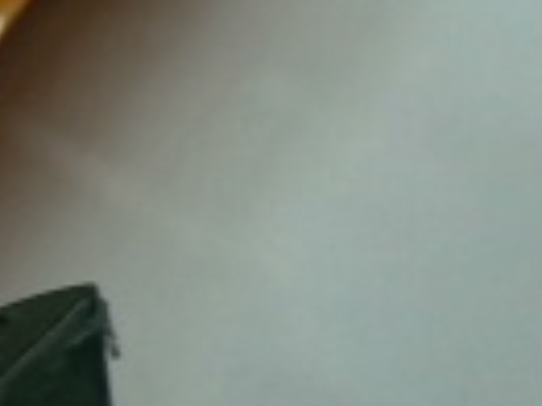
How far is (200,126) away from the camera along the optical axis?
0.205 m

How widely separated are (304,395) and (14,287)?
0.212ft

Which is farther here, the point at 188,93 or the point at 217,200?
the point at 188,93

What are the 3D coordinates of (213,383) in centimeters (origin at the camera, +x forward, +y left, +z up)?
(16.6, 1.0, -3.3)

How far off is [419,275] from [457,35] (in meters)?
0.067

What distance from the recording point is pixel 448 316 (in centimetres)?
16.6

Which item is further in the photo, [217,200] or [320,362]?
[217,200]

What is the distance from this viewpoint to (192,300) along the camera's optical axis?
17.8 cm

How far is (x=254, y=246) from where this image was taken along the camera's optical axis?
0.183m

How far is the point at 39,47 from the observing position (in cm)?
23.0

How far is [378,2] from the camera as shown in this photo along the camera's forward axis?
8.69 inches

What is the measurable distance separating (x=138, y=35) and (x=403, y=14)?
0.064 metres

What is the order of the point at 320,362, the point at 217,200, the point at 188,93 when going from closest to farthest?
1. the point at 320,362
2. the point at 217,200
3. the point at 188,93

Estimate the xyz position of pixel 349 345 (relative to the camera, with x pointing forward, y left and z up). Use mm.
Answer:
(166, -15, -27)

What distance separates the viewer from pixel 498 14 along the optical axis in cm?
21.2

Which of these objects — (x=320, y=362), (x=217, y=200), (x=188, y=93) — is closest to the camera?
(x=320, y=362)

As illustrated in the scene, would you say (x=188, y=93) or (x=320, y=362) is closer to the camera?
(x=320, y=362)

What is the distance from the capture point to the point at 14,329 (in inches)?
3.43

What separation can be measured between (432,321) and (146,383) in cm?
5.4

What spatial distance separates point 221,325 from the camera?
0.173 metres

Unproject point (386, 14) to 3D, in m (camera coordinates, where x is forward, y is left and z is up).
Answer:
(0.218, -0.028, 0.045)

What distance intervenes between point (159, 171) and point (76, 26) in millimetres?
54

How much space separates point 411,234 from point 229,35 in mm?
73
